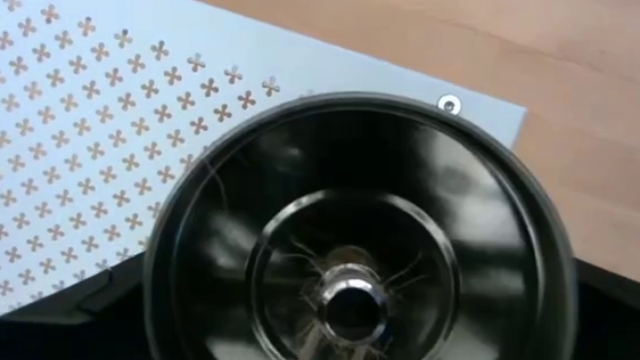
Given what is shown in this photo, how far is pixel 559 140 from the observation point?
0.29m

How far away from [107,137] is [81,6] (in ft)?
0.18

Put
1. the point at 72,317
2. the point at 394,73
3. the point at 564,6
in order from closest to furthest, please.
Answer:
the point at 72,317, the point at 394,73, the point at 564,6

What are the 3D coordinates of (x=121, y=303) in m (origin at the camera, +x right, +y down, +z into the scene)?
(-0.035, 0.022, 0.064)

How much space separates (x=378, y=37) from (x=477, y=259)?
9.57 inches

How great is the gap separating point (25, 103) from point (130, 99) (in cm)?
4.7

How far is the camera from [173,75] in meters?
0.15

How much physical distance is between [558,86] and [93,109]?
0.32 m

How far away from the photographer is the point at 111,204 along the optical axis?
0.514 ft

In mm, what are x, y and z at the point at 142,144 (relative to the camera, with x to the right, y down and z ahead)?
(-74, -15, 153)

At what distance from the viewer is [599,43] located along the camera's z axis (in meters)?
0.29

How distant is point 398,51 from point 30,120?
0.24 meters

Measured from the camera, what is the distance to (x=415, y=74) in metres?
0.14

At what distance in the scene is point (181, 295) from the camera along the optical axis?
7.9 centimetres

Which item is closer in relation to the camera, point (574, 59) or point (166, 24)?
point (166, 24)

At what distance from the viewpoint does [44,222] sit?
15.9cm

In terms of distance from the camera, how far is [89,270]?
0.16 meters

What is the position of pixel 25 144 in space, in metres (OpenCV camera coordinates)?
(-0.127, -0.016, 0.156)

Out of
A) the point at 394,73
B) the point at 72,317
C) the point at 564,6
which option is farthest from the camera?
the point at 564,6

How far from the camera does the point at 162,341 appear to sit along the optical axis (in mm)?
73

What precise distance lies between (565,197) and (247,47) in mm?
282

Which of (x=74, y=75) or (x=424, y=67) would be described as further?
(x=424, y=67)

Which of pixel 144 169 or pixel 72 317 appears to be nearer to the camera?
pixel 72 317
